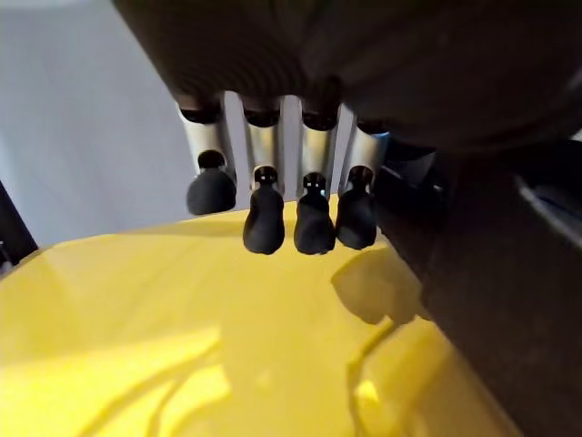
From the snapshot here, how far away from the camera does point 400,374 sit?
131 mm

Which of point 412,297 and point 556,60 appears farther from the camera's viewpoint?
point 412,297

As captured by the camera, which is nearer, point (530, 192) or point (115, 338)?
point (530, 192)

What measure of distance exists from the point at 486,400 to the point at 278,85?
141mm

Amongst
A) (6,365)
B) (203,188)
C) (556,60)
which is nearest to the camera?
(556,60)

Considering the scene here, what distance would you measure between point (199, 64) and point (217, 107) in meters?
0.041

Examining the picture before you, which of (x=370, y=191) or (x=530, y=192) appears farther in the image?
(x=370, y=191)

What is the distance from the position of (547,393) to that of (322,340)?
0.324 feet

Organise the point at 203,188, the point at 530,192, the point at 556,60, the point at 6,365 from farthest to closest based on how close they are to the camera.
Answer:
1. the point at 6,365
2. the point at 203,188
3. the point at 530,192
4. the point at 556,60

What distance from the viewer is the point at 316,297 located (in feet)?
0.582

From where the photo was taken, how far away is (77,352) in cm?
16.4

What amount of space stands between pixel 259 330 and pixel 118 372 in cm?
7.5

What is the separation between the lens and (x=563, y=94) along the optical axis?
47 millimetres

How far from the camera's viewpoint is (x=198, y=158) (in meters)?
0.118

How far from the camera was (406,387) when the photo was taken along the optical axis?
0.127 meters

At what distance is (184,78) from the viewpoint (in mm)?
70

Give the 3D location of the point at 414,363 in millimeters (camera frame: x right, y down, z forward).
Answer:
(55, 61, 135)

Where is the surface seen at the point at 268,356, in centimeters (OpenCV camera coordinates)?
(-1.5, 6.3, 14.7)

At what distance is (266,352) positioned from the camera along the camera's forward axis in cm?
14.9

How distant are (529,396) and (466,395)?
5.1 centimetres

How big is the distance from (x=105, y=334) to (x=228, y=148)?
5.51 inches

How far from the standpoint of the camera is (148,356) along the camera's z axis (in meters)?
0.156

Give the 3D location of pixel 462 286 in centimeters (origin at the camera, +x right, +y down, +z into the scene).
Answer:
(6.1, 1.9, 10.5)
